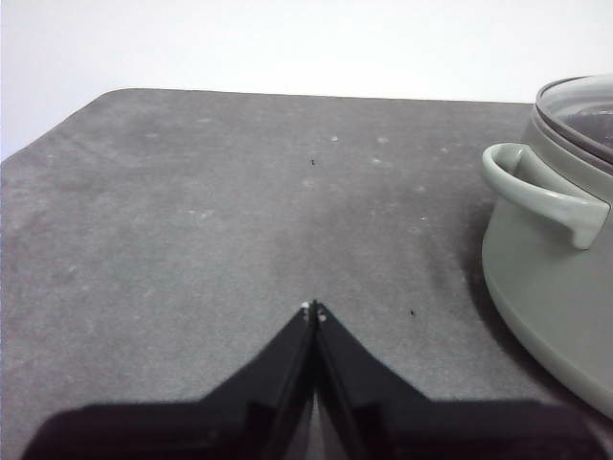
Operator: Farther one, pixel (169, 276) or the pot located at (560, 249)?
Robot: pixel (169, 276)
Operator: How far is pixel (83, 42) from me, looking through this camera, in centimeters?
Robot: 68.3
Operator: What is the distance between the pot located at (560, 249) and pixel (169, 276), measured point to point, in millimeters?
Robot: 258
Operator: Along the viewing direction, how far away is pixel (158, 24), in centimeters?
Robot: 67.0
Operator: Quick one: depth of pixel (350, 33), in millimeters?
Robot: 677
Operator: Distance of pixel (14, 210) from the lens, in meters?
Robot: 0.398
